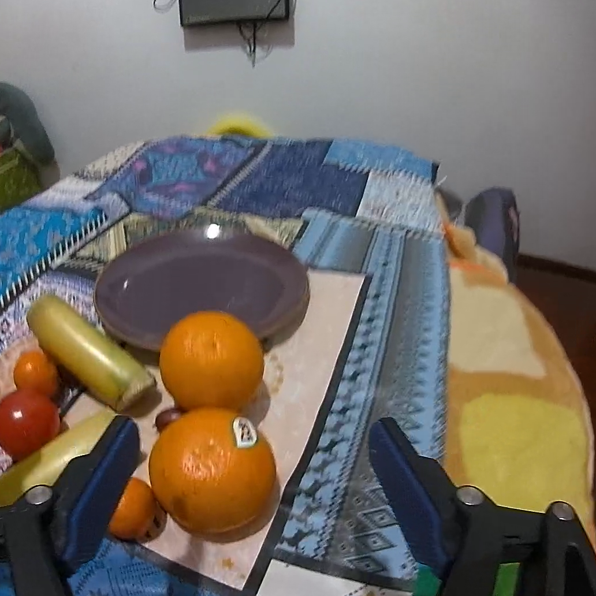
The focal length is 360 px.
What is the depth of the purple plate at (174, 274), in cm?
32.8
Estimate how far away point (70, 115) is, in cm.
124.0
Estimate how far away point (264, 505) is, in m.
0.170
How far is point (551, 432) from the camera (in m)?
0.205
